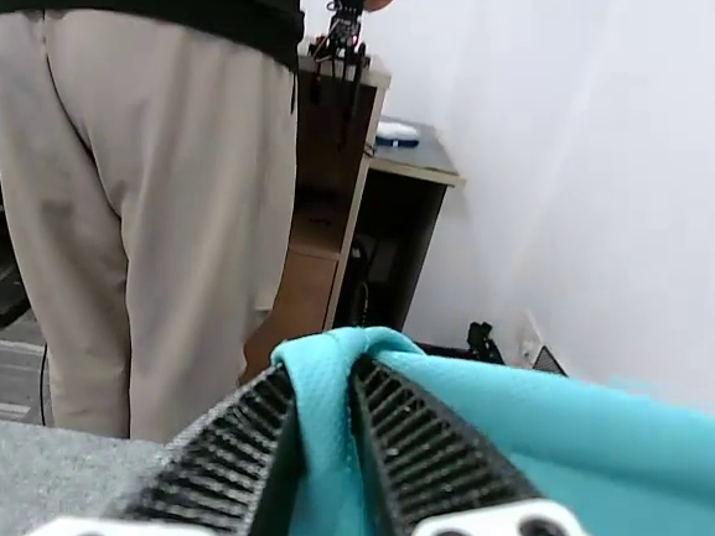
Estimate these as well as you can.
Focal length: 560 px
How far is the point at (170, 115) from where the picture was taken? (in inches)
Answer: 19.7
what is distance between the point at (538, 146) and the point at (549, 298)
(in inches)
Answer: 11.9
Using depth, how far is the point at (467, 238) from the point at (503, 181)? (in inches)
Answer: 6.1
